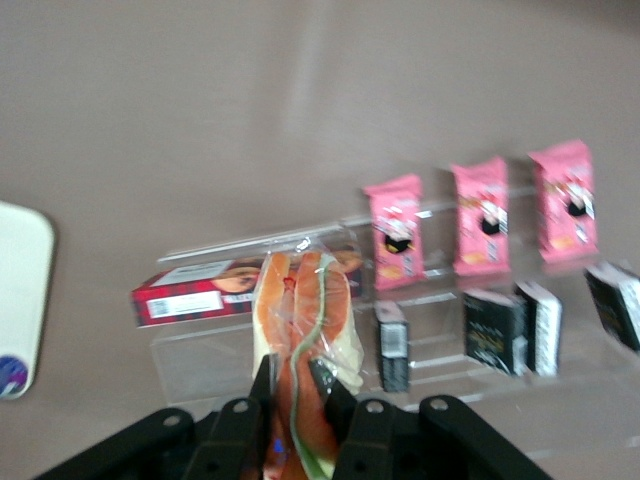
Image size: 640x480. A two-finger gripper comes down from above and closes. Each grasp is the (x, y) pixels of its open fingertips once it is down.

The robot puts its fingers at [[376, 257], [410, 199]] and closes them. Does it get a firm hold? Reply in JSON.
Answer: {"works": false, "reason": "too_narrow"}

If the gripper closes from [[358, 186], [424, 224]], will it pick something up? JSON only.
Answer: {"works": true}

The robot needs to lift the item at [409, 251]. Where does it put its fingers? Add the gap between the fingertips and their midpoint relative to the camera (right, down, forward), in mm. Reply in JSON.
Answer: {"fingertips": [[362, 234], [423, 227]], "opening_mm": 70, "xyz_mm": [79, -11, 447]}

